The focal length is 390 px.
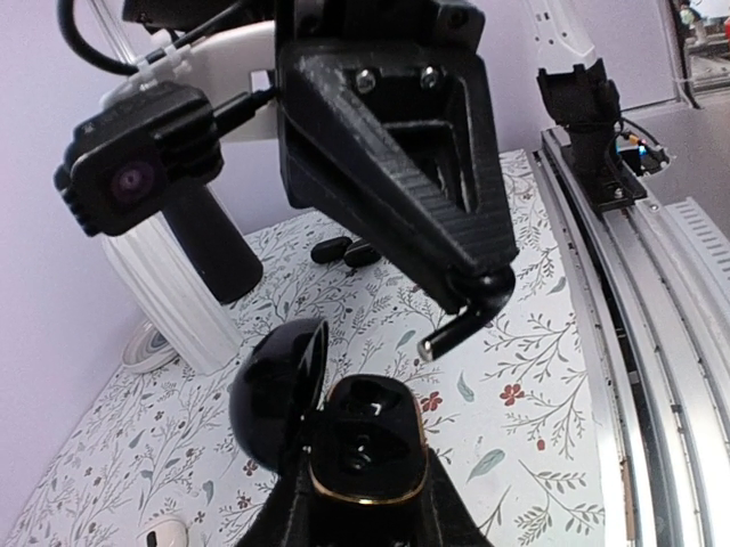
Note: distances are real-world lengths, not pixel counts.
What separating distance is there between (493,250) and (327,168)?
0.191 ft

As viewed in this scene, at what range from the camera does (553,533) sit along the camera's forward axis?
16.5cm

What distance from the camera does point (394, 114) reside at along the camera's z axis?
11.4cm

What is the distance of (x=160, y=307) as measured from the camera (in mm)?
399

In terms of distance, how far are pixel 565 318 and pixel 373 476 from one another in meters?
0.280

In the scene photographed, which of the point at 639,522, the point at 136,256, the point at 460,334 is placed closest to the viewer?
the point at 460,334

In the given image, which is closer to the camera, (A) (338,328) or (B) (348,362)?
(B) (348,362)

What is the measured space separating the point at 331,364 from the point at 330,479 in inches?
12.58

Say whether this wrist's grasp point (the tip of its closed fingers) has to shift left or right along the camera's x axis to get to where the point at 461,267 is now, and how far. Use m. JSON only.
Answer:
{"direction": "right", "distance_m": 0.022}

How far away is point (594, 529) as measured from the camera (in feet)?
0.505

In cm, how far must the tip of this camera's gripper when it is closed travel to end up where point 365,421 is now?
2.2

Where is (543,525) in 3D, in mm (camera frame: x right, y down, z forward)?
(103, 147, 171)

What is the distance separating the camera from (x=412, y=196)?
3.56 inches

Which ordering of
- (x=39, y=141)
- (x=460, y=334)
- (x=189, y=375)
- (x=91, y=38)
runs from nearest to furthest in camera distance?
1. (x=460, y=334)
2. (x=189, y=375)
3. (x=39, y=141)
4. (x=91, y=38)

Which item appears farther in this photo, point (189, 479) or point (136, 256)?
point (136, 256)

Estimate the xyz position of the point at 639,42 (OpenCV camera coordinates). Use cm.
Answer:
(47.1, -38.3, 46.6)

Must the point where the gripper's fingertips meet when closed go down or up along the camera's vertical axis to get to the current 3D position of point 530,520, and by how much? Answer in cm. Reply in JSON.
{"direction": "down", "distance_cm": 9.4}

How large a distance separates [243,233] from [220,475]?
0.709m

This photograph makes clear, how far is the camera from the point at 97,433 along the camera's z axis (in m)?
0.447

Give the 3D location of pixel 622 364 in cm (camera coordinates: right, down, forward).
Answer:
(18.9, 7.0, 23.3)

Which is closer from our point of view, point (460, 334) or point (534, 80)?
point (460, 334)

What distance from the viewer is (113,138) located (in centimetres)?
9.0

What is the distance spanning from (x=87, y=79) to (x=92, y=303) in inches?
18.72

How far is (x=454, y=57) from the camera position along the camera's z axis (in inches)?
4.43

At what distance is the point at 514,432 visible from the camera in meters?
0.232

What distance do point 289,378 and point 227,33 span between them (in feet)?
0.374

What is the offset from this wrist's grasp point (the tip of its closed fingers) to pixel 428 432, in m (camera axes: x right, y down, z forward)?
(0.048, 0.068, 0.171)
